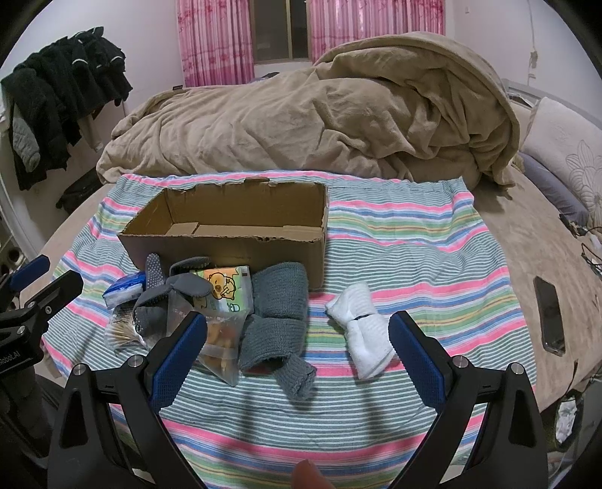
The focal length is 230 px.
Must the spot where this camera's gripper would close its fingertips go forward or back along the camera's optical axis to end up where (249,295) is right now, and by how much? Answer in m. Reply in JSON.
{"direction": "forward", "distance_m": 0.082}

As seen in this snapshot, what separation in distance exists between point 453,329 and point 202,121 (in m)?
0.69

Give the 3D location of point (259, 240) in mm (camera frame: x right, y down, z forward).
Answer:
(-34, -6, 205)

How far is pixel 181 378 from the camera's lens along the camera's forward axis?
7.5cm

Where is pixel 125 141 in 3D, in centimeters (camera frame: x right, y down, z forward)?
(-55.4, -33.8, 53.7)

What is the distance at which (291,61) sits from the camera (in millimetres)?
2095

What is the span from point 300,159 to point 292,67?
2.57 m

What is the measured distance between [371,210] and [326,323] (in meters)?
0.21

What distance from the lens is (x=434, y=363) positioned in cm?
6.4

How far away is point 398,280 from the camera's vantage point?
251 millimetres

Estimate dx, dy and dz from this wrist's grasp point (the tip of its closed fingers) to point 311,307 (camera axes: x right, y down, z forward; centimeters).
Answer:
(1.4, 2.7, 10.9)

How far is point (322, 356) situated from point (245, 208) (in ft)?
0.73

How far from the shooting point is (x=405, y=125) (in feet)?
1.25

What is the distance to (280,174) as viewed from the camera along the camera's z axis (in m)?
0.42

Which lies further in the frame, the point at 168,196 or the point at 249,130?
the point at 249,130

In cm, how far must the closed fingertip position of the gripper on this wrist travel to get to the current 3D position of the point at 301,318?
6.6

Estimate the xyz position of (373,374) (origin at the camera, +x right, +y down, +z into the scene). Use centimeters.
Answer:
(6.4, 10.8, 16.7)

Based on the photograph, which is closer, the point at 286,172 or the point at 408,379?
the point at 408,379

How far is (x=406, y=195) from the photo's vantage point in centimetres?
37.0

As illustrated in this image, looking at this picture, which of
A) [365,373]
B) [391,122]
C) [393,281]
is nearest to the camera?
[365,373]

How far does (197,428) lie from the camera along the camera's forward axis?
0.14 metres

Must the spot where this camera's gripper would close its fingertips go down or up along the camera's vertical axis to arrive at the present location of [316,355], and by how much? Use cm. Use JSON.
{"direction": "down", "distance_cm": 6.6}

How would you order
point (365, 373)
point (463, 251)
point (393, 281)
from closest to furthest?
point (365, 373) → point (393, 281) → point (463, 251)

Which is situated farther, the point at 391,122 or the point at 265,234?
the point at 391,122

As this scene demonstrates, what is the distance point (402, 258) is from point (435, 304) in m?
0.07

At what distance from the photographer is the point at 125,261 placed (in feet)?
0.95

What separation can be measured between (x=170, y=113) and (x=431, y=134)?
707 mm
